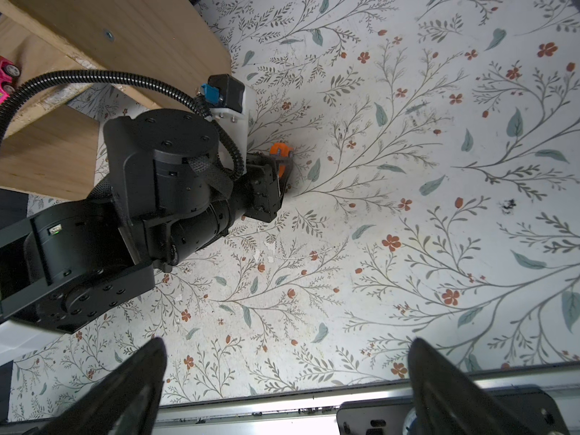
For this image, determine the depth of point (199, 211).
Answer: 7.7 inches
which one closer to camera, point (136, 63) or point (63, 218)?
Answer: Point (63, 218)
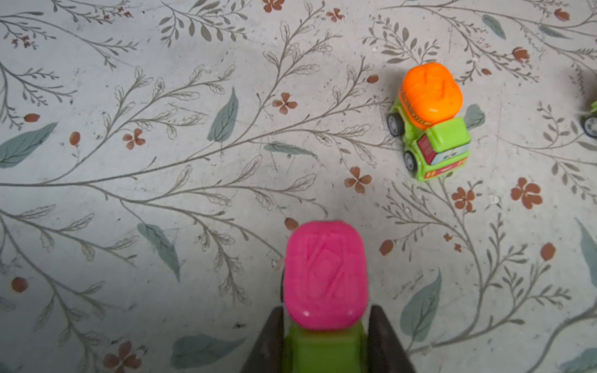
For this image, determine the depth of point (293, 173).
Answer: 6.3 inches
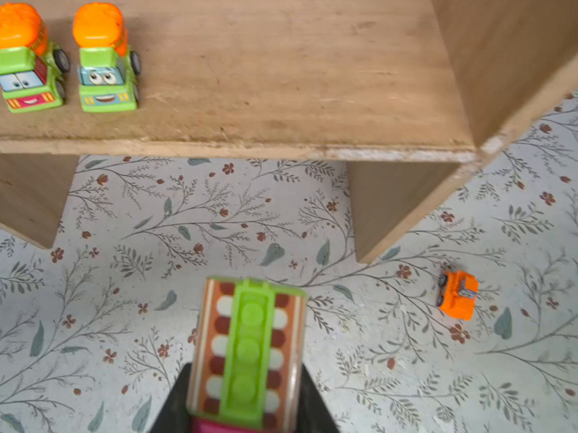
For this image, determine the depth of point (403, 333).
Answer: 13.9 inches
